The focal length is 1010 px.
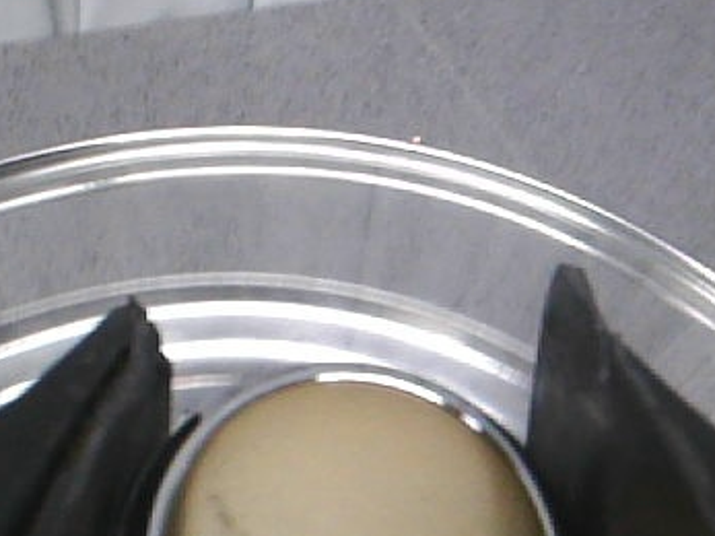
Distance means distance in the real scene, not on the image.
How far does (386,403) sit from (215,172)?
113 millimetres

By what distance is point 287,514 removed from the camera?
9.9 cm

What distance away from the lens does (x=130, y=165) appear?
20.4 centimetres

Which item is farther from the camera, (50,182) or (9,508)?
(50,182)

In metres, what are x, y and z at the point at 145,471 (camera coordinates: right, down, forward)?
(-0.022, 0.021, 0.109)

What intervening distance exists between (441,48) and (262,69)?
0.104 metres

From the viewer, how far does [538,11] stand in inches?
23.07

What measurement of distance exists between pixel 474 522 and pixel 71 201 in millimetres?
126

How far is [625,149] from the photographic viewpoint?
1.674 ft

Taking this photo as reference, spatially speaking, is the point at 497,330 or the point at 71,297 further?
the point at 497,330

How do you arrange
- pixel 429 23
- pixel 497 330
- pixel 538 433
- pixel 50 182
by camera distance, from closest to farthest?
1. pixel 538 433
2. pixel 50 182
3. pixel 497 330
4. pixel 429 23

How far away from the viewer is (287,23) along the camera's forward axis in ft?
1.783

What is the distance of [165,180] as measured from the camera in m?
0.208

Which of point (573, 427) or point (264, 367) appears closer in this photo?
point (573, 427)

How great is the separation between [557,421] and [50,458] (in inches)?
2.29

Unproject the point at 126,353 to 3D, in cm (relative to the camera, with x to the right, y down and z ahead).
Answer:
(-2.4, 0.9, 10.9)

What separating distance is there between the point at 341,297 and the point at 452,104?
30.6 cm

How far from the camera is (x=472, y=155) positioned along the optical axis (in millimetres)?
492

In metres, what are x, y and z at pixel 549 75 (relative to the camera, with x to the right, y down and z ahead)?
(0.105, -0.105, 0.545)

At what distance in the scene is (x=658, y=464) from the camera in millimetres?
92

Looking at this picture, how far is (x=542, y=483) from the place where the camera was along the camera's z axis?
110 millimetres

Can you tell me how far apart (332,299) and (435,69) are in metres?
0.330

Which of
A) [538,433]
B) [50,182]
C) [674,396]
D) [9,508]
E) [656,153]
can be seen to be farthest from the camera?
[656,153]
